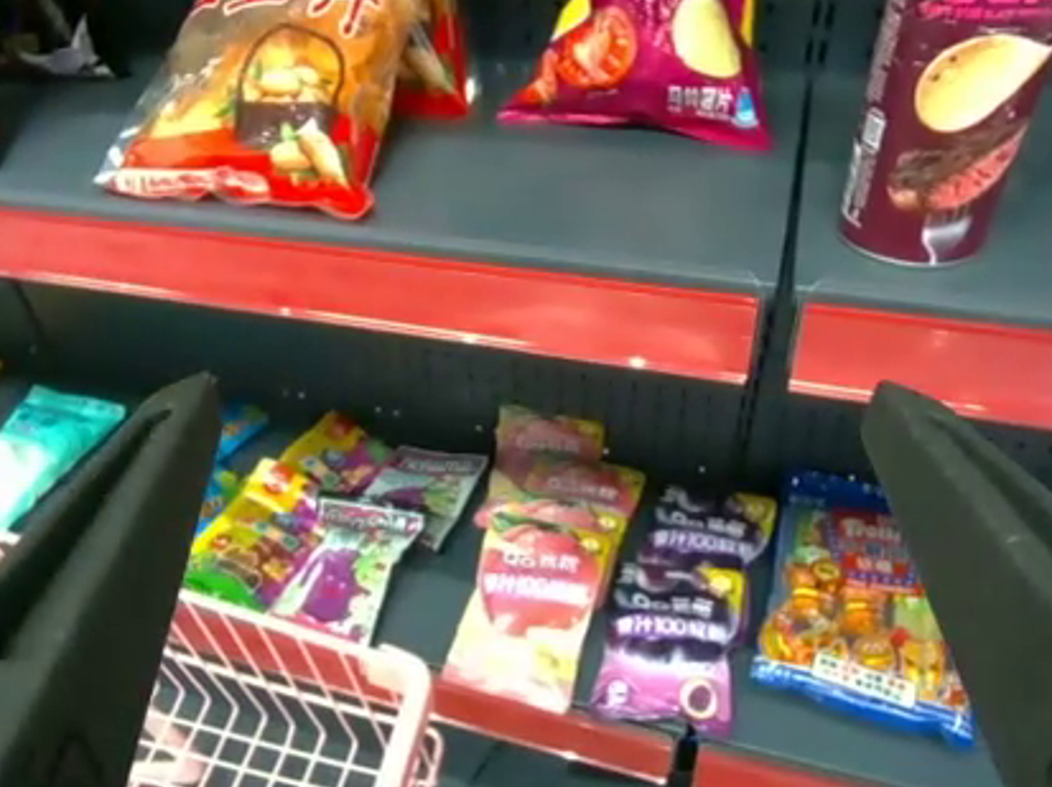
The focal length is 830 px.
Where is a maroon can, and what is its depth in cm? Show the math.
Pixel: (971, 34)
Endpoints: (868, 89), (1024, 126)
Size in the image = √((1024 - 868)² + (126 - 89)²) = 160 px
True size ≈ 6.3 cm
Depth = focal length · true size / size in the image = 830 · 6.3 / 160 = 32.7 cm
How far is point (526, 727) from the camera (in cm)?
67.6
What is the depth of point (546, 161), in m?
0.484
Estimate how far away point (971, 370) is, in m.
0.345
